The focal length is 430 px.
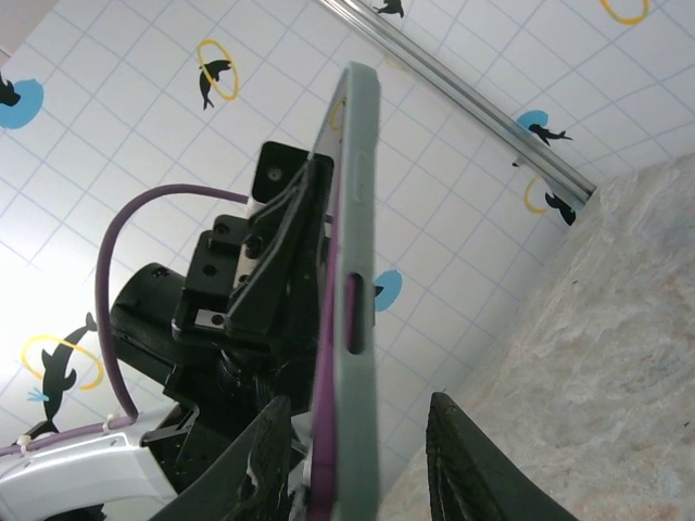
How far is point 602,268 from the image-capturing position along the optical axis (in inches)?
22.72

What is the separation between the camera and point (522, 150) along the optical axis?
78.2 centimetres

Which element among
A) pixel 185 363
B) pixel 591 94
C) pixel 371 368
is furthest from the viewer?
pixel 591 94

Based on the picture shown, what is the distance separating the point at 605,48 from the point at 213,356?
1.931 ft

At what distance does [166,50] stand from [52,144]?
252mm

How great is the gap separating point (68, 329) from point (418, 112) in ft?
2.358

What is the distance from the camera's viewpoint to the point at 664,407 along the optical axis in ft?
1.193

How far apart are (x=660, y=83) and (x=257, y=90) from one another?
60.4 centimetres

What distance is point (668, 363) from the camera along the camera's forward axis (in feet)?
1.274

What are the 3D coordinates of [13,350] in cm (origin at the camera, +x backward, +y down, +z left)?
(-69.6, 14.7, 56.0)

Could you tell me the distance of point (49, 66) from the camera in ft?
2.334

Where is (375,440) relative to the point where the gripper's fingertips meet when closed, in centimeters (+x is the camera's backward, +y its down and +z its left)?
(-0.1, 0.6, -0.3)

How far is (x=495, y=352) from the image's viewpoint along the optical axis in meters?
0.685

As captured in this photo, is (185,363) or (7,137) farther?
(7,137)

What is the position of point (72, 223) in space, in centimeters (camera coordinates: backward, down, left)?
(-71.2, -6.4, 47.3)

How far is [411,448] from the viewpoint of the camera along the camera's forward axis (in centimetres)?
76.0

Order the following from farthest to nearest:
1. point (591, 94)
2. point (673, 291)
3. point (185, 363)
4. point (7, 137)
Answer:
1. point (7, 137)
2. point (591, 94)
3. point (673, 291)
4. point (185, 363)

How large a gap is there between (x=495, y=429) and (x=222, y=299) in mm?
466

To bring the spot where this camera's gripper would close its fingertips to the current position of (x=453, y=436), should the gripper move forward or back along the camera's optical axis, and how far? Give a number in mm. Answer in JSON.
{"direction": "back", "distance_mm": 24}

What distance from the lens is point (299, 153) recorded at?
0.259m

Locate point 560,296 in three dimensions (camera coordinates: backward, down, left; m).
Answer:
(-0.620, 0.052, -0.307)

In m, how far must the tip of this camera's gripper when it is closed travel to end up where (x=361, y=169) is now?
0.069

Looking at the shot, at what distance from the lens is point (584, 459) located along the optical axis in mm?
400

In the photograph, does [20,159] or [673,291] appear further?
[20,159]

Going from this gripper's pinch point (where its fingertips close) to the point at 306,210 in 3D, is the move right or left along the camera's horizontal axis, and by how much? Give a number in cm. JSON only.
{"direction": "left", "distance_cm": 2.0}

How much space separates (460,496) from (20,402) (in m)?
0.867

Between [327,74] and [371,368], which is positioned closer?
[371,368]
